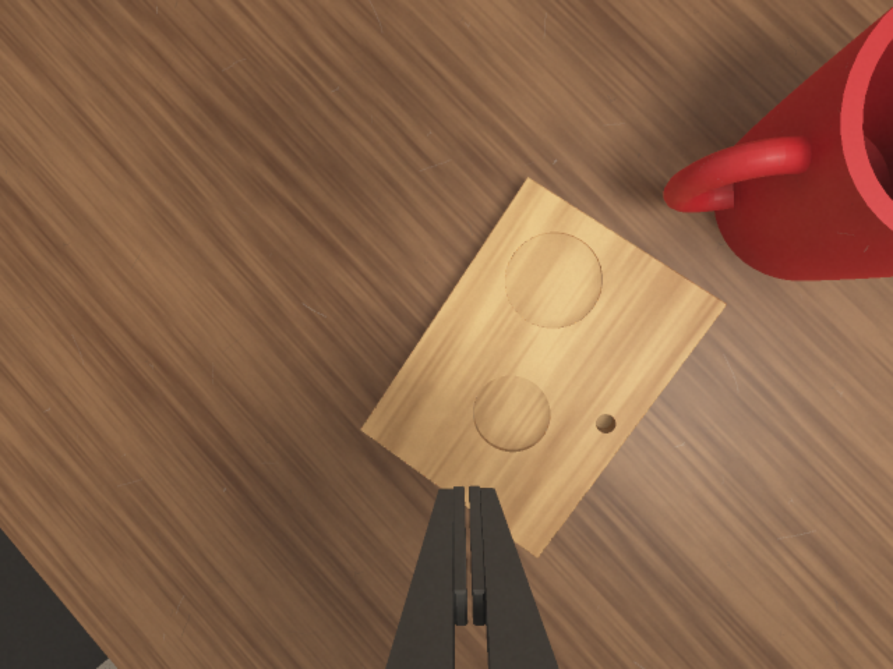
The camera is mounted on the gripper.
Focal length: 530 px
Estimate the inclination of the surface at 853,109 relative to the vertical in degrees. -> 90°.
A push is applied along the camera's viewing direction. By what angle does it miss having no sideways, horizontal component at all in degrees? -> 10°.
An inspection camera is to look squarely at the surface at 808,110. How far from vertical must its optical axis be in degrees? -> 90°.
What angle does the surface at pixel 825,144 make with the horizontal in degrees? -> 90°.
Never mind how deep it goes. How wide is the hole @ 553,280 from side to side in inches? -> 1.6 in.
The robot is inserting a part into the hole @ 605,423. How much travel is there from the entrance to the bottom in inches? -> 0.4 in.
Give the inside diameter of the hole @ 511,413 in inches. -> 1.3 in.
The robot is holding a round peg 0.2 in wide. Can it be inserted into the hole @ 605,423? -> Yes.
